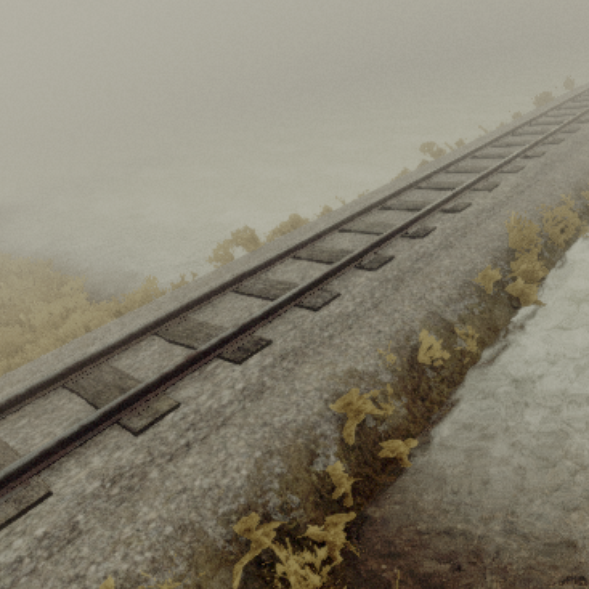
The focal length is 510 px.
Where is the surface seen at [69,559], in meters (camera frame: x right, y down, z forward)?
(-1.83, 2.18, 4.86)

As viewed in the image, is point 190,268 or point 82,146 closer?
point 190,268

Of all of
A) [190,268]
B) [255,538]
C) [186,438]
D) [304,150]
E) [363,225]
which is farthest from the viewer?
[304,150]

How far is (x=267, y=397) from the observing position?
6190 millimetres

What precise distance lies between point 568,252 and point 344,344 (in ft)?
16.3

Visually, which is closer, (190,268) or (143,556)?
(143,556)

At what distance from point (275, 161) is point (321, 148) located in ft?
9.94

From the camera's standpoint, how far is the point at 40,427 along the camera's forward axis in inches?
260

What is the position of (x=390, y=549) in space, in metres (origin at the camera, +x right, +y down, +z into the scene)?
(0.87, 2.21, 4.65)

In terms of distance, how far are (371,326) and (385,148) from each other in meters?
19.5

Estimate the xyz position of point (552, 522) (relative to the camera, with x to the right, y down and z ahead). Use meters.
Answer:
(2.27, 1.98, 4.43)

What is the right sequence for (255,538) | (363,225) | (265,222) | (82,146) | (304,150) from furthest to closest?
(82,146) > (304,150) > (265,222) > (363,225) > (255,538)

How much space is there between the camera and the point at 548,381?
6097mm

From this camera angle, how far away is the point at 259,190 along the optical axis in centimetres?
2072

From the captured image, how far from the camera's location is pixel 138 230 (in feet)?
59.5

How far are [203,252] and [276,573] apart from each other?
10423mm

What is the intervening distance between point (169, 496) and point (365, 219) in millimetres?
7204

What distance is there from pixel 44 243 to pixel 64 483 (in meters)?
15.5

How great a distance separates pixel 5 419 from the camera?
22.9 ft

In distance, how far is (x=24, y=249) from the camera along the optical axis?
18.8 m
